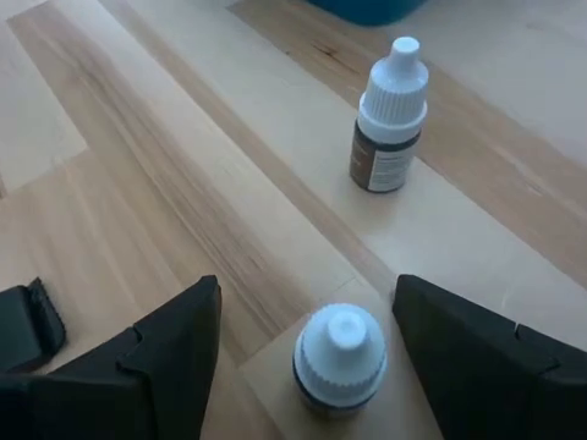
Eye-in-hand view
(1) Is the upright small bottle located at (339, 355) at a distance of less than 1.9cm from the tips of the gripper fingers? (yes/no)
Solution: No
